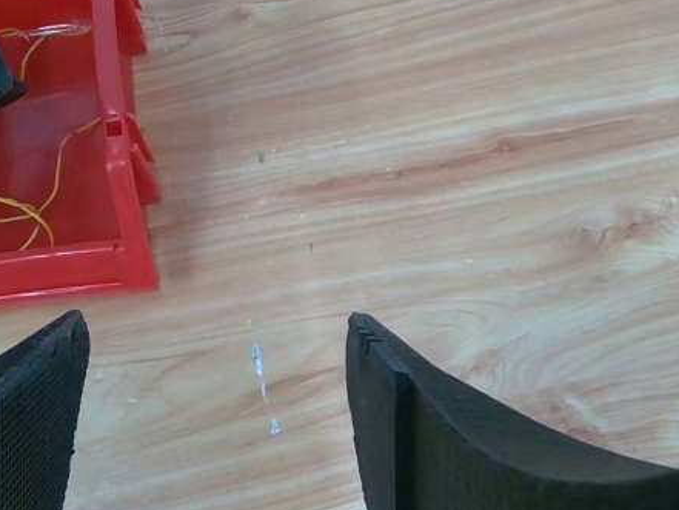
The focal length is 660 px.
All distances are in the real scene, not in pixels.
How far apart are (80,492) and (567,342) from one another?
23.7 cm

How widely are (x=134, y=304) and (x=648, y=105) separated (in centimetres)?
27.9

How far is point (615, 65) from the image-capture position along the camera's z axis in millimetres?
363

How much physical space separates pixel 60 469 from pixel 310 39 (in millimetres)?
293

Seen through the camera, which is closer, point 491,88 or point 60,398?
point 60,398

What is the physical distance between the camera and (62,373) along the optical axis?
0.118 metres

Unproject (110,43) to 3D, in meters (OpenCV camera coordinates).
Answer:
(-0.099, -0.091, 0.273)

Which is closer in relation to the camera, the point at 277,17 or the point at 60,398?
the point at 60,398

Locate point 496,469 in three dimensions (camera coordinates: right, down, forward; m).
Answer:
(0.015, 0.021, 0.066)

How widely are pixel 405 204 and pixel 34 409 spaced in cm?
25.6

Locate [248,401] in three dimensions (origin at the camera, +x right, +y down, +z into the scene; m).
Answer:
(-0.044, 0.069, 0.311)

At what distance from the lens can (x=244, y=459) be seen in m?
0.304

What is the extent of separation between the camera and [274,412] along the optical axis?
31.0 centimetres

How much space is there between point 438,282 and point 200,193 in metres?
0.127

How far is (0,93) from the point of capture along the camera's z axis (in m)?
0.196

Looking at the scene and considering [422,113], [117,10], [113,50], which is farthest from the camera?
[422,113]

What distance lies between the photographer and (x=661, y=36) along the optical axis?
1.210 ft

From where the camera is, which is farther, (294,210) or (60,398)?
(294,210)

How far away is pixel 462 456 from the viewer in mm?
75

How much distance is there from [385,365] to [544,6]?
0.319 m

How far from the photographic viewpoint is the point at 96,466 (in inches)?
11.80

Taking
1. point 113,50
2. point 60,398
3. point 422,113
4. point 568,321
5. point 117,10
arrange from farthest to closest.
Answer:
point 422,113
point 568,321
point 117,10
point 113,50
point 60,398

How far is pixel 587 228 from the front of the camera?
0.339 metres
